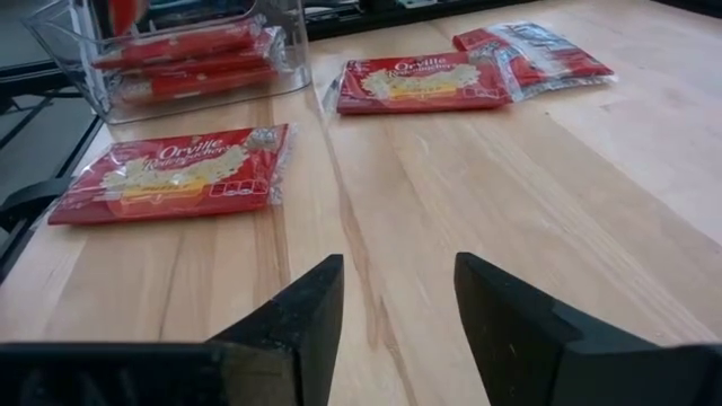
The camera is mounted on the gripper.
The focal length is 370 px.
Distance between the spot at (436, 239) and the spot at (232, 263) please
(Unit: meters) 0.124 m.
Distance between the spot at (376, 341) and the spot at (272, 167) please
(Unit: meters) 0.155 m.
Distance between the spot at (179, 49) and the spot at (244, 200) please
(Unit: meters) 0.225 m.
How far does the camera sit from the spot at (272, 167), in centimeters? 27.4 cm.
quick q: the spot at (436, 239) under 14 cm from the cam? Nope.
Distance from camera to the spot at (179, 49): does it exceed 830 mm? Nope.
